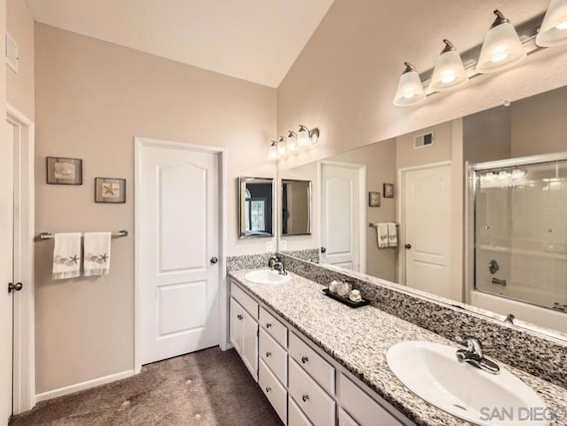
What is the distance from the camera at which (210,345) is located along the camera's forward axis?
2.68 meters

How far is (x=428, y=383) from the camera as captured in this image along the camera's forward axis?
3.32 feet

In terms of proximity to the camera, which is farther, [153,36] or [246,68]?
[246,68]

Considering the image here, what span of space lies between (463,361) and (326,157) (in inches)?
65.1

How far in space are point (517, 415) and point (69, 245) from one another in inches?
106

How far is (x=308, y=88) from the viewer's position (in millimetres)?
2380

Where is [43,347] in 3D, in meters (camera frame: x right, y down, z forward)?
(-1.83, 1.03, 2.01)

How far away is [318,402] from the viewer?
1.23 metres

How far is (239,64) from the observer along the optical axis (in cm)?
253

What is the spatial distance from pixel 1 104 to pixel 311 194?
77.6 inches

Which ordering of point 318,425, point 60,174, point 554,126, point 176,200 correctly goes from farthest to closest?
1. point 176,200
2. point 60,174
3. point 318,425
4. point 554,126

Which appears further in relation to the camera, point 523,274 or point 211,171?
point 211,171

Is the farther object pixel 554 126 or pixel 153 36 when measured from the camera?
pixel 153 36

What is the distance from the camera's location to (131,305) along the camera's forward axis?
7.47 ft

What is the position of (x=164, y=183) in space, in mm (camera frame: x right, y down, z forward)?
(-1129, -287, 2475)

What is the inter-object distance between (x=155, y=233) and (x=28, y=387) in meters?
1.36

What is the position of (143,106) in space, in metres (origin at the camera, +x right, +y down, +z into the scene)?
(-1.24, -0.96, 2.32)

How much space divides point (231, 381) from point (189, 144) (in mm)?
2174

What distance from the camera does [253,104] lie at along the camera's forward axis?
2.81 metres

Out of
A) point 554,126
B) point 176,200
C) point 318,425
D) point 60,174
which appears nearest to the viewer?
point 554,126

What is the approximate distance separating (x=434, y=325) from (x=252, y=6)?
2.50 m

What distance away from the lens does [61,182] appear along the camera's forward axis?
203 centimetres

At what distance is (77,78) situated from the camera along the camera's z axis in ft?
6.86
